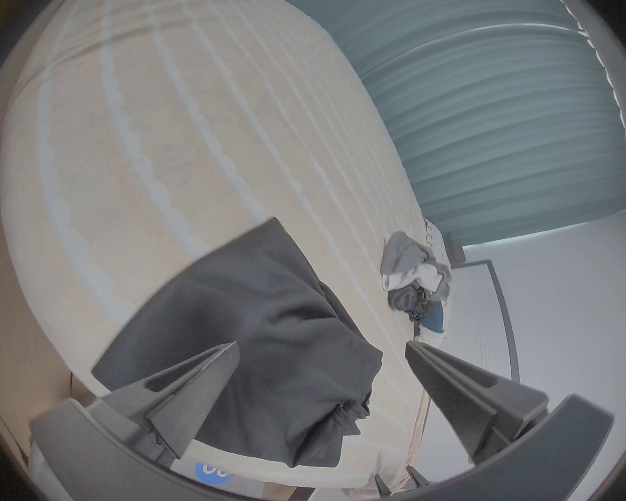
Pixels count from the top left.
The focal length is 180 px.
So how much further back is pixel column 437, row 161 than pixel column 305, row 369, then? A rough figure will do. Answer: Approximately 1.01 metres.
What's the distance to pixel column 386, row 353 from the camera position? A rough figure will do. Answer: Approximately 0.36 metres.
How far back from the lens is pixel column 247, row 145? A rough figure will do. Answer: Approximately 0.19 metres.
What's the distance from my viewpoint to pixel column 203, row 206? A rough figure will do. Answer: Approximately 0.15 metres.
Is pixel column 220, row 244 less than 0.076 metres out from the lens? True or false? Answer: False.
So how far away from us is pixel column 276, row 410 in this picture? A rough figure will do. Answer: Approximately 0.13 metres.
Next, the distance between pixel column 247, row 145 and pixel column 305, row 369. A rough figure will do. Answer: Approximately 0.26 metres.
